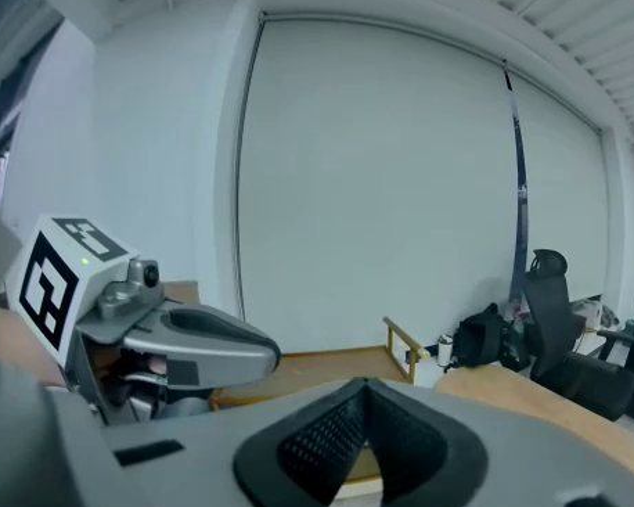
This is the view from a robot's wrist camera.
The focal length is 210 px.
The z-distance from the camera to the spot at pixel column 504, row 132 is 987 millimeters.
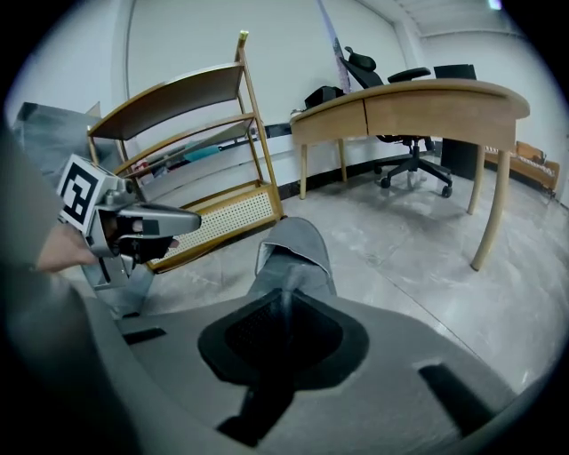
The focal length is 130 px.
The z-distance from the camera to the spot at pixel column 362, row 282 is 292 millimeters.
